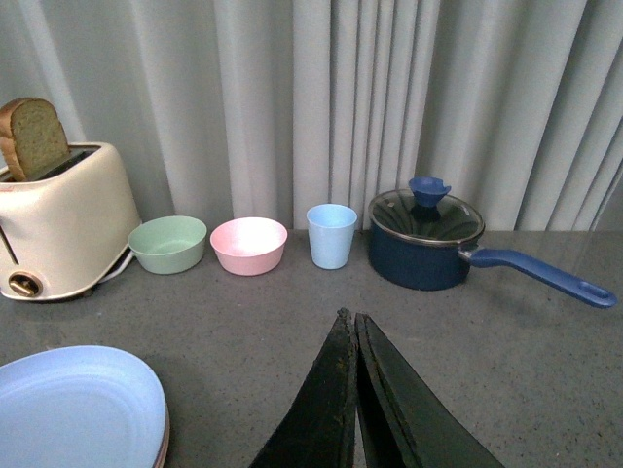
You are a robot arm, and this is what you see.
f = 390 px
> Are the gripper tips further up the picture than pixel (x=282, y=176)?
No
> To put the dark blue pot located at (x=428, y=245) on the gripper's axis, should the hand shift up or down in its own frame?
down
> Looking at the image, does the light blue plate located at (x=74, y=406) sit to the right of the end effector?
No
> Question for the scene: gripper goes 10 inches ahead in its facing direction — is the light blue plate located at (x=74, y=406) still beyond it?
No
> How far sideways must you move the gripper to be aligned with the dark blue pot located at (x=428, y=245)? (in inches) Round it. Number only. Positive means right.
6
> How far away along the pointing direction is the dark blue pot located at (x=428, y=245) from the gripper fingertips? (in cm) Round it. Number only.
36
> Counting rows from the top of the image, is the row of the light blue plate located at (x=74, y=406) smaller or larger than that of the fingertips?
Larger
